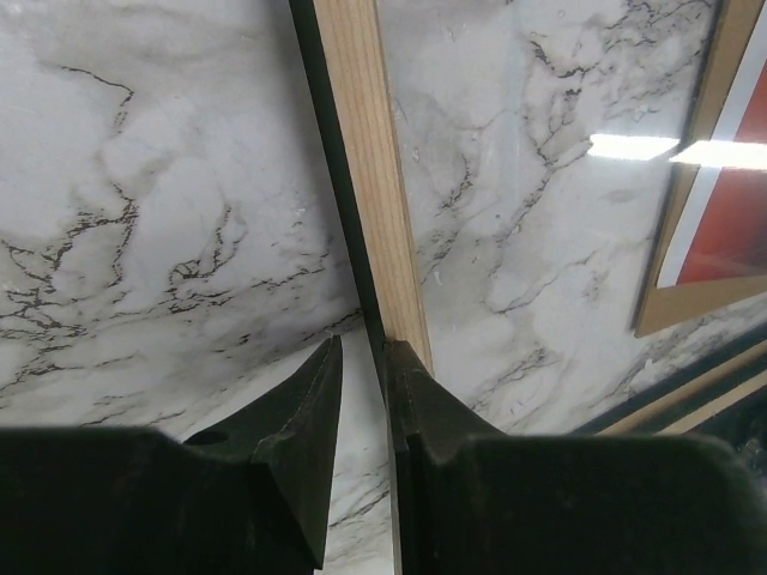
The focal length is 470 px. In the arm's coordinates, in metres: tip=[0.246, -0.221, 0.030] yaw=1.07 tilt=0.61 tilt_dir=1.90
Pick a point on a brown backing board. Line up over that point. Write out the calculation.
Brown backing board: at (666, 306)
Spot straight below the gripper: (345, 326)
Gap right in the picture ≈ 0.172 m
Gap up in the picture ≈ -0.027 m (as if seen from straight overhead; perspective puts the point's pixel above the landing spot)
Picture right, in the arm's axes = (cos(yaw), sin(yaw)) = (cos(1.07), sin(1.07)) = (0.480, 0.877)
Picture up, in the arm's axes = (-sin(yaw), cos(yaw)) = (-0.877, 0.480)
Move = gap right × picture right + gap up × picture up = 0.172 × (0.480, 0.877) + (-0.027) × (-0.877, 0.480) = (0.106, 0.138) m
Goal = tip + move = (0.246, -0.221) + (0.106, 0.138) = (0.352, -0.083) m
Length of the move = √(0.106² + 0.138²) = 0.174 m
Lined up before the move (within 0.02 m)? 0.174 ≥ 0.02, so no
